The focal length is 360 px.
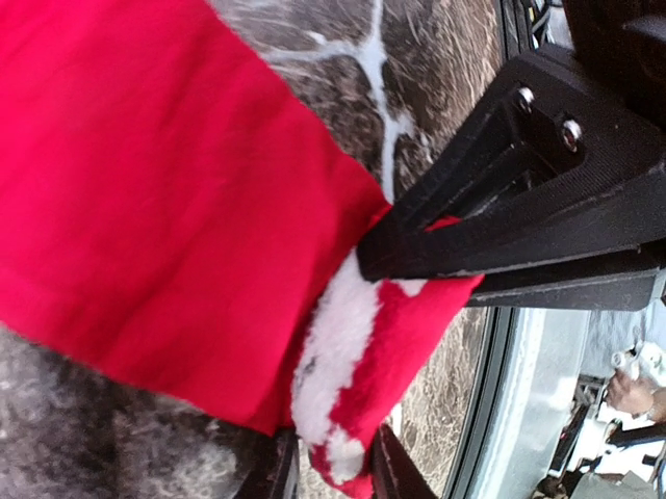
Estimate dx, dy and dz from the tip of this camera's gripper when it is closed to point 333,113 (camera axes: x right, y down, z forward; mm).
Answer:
(0, -92, 8)

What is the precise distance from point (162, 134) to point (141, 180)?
10 millimetres

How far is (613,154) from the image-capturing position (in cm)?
5.1

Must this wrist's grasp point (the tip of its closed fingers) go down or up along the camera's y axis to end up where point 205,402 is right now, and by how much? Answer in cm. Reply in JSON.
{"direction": "up", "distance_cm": 1.7}

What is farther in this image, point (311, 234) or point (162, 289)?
point (311, 234)

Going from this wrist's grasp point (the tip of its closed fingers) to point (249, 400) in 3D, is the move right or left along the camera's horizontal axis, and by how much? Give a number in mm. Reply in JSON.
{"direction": "left", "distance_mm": 20}

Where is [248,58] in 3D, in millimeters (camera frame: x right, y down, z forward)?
(-18, -46, 75)

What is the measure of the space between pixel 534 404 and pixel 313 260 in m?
0.314

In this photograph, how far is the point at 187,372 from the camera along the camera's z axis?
0.071 m

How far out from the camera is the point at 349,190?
9.7 cm

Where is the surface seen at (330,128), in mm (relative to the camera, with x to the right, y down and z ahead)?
(2, -35, 98)

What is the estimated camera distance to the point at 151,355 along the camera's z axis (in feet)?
0.218

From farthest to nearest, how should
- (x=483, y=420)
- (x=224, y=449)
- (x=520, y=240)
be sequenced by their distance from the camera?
(x=483, y=420) > (x=224, y=449) > (x=520, y=240)

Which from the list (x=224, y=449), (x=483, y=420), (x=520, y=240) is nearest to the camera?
(x=520, y=240)

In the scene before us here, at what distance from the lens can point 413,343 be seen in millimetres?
79

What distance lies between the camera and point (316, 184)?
0.292 ft

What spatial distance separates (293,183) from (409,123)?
6.2 cm

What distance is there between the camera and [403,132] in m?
0.120

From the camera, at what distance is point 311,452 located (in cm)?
7.6

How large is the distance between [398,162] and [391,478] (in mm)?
96

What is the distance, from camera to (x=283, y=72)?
8.6 centimetres

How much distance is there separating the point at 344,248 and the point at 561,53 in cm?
8.3

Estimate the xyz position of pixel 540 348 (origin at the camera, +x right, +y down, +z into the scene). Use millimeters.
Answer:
(186, 84, 262)

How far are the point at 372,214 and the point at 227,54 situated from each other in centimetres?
5.9

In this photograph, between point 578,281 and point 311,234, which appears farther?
point 311,234

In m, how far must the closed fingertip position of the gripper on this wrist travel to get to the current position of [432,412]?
0.080
